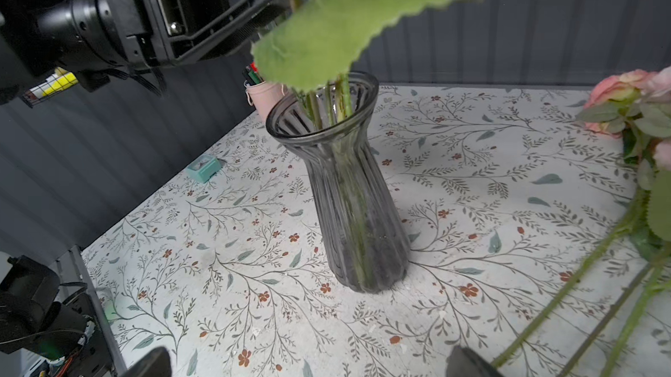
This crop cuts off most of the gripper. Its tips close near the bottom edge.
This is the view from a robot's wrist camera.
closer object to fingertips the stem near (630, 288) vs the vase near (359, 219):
The vase.
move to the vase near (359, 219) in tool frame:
0.041 m right, then 0.051 m down, then 0.179 m forward.
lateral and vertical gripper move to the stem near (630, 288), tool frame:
0.257 m right, then 0.076 m down.
